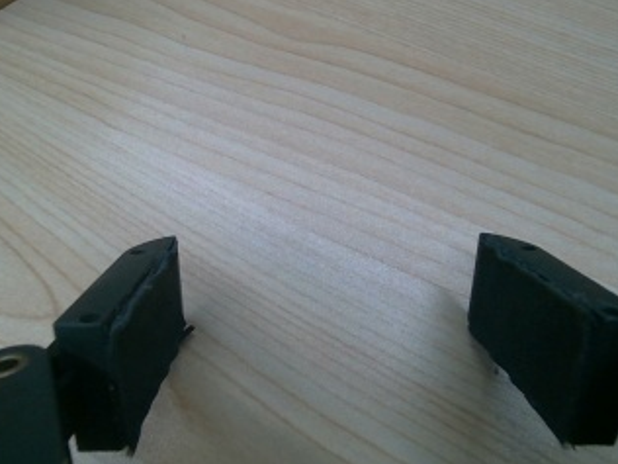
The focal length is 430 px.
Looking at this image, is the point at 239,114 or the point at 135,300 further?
the point at 239,114

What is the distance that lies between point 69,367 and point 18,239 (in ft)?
0.240

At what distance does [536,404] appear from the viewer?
0.072m

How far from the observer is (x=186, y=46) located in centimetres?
15.5

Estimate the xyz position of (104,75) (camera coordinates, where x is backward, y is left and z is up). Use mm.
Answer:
(-146, 72, 55)

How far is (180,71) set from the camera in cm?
14.8

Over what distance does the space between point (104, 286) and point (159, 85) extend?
3.90 inches

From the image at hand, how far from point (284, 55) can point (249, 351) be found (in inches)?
4.17

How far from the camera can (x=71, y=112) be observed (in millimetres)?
137

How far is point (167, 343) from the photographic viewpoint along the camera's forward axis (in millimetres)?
78

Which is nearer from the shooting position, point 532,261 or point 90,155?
point 532,261

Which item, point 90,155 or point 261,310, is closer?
point 261,310

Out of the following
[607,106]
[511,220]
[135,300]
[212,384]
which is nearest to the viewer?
[135,300]

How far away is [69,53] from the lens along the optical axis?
0.151 m

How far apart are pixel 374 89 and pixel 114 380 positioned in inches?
4.81

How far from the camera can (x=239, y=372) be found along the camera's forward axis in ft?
0.323

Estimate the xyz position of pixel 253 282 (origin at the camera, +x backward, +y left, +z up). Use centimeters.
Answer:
(-11.0, 1.4, -1.3)

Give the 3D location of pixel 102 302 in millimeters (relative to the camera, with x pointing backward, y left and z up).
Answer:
(-63, 31, -11)

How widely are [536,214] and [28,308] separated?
0.139 metres

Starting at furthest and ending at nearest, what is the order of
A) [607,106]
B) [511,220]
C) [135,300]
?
1. [607,106]
2. [511,220]
3. [135,300]

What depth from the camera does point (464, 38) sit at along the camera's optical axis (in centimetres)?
16.1

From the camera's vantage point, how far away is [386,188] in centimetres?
12.6

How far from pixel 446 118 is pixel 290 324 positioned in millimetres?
85
